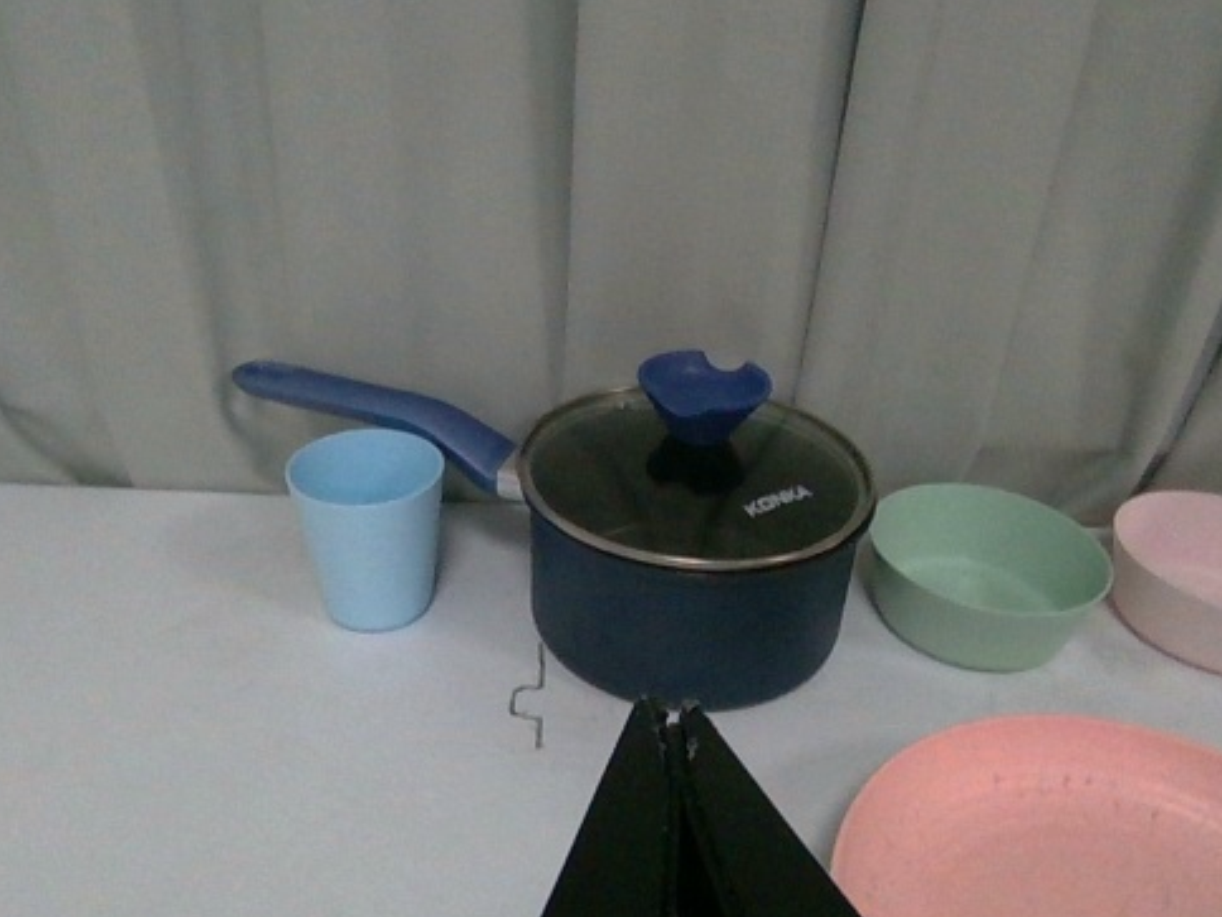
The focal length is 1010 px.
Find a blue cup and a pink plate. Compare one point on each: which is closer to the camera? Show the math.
Blue cup: pixel (367, 594), depth ≈ 50.4 cm
Pink plate: pixel (1129, 908), depth ≈ 37.6 cm
Compare the depths: 37.6 < 50.4
Closer to the camera: pink plate
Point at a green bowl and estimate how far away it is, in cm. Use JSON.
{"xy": [985, 579], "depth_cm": 56.6}
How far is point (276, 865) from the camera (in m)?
0.399
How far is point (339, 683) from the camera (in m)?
0.492
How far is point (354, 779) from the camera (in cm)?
43.8
